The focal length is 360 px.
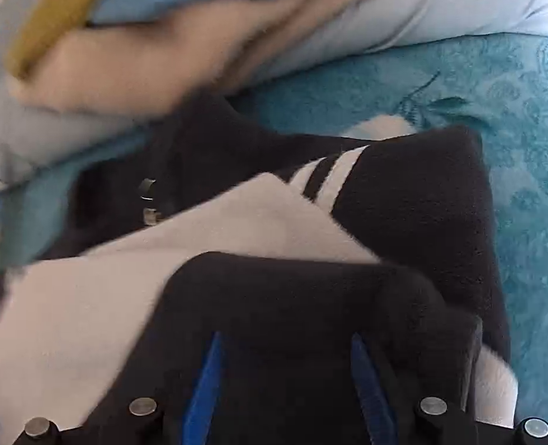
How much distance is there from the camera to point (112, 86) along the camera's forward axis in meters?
0.231

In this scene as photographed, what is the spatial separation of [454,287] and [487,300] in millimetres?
14

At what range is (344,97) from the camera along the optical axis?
0.223 m

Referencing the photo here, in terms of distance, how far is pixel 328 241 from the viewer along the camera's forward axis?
0.489 ft

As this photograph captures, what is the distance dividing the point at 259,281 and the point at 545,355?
13.6 cm

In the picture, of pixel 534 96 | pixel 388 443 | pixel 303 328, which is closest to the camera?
pixel 388 443

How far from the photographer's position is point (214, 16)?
0.635 ft

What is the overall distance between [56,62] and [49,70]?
0.011 meters

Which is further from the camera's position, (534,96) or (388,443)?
(534,96)

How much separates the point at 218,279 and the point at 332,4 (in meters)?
0.183

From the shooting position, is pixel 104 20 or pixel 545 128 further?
pixel 104 20

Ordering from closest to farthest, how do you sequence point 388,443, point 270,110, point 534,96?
1. point 388,443
2. point 534,96
3. point 270,110

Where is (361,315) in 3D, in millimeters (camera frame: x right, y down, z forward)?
(30, 31, 117)

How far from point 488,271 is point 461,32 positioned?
0.172 meters

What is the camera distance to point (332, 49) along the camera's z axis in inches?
8.82

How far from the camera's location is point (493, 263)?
0.124 meters

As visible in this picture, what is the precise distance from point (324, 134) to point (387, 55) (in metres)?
0.076

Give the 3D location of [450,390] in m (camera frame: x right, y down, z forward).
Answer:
(0.051, 0.048, 0.088)

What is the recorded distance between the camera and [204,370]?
8.9cm

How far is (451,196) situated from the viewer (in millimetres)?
137

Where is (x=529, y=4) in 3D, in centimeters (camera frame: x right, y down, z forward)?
(16.9, -15.0, 16.6)

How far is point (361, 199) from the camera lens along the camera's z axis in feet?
0.493

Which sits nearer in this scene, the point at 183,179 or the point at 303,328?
the point at 303,328
